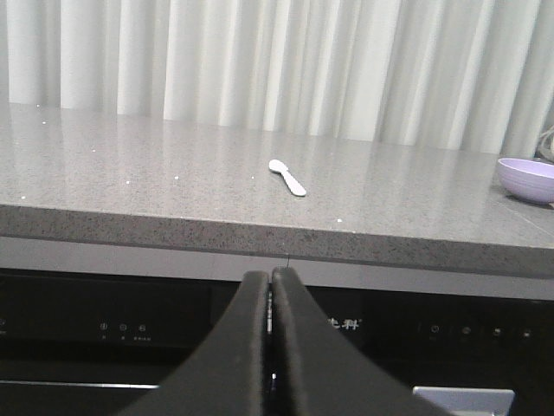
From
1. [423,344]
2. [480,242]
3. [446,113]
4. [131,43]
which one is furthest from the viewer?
[446,113]

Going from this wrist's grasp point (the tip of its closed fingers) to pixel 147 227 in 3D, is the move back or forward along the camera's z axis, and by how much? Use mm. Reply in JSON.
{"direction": "forward", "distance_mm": 389}

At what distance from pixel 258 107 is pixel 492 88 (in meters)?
0.628

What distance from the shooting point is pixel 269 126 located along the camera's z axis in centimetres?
112.7

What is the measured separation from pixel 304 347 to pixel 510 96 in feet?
4.164

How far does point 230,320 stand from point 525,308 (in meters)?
0.643

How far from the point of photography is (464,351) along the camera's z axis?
61.8 centimetres

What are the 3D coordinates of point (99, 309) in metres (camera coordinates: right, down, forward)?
(-0.212, 0.152, 0.546)

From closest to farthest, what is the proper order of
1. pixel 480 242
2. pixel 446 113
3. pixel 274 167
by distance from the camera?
pixel 480 242, pixel 274 167, pixel 446 113

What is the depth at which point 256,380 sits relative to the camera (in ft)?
0.224

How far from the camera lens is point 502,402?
25.79 inches

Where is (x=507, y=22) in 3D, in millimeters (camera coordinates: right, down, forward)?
(610, -427, 1104)

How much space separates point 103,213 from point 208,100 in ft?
2.232

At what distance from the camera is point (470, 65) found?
1.110 metres

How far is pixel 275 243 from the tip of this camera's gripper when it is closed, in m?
0.408

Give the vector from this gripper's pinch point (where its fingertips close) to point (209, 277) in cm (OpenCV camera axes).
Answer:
(-7.4, 8.2, 42.6)

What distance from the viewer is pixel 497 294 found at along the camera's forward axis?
587 millimetres

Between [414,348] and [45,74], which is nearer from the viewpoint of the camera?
[414,348]

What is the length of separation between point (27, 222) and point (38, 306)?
11.4 cm

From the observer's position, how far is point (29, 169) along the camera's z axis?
0.607 m

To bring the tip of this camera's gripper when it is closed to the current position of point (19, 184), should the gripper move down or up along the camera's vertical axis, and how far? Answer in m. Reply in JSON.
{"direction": "up", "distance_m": 0.037}

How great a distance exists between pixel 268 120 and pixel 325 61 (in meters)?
0.205

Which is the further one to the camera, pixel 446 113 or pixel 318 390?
pixel 446 113

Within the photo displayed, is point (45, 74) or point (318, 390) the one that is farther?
point (45, 74)

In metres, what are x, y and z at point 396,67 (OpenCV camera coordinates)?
(0.336, -0.319, 1.126)

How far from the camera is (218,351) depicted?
77mm

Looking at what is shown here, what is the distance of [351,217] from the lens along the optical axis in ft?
1.903
